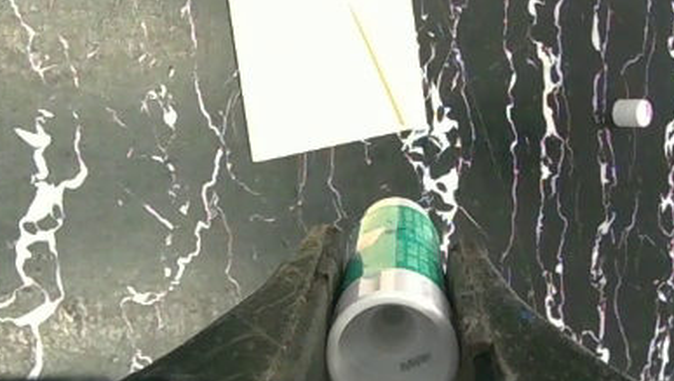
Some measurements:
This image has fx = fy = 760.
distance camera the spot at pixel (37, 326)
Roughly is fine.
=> 13 in
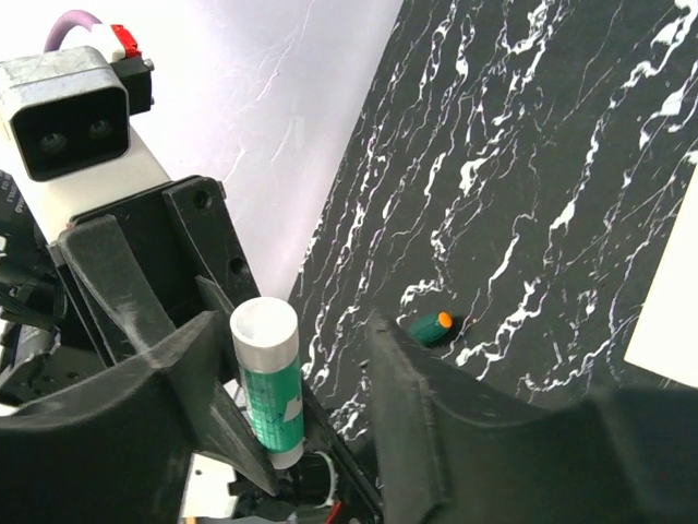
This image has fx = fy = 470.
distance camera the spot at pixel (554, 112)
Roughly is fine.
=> 18 in
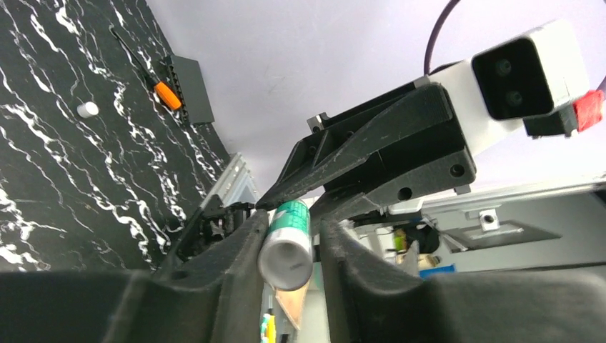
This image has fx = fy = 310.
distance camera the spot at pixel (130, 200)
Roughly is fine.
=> 21 in
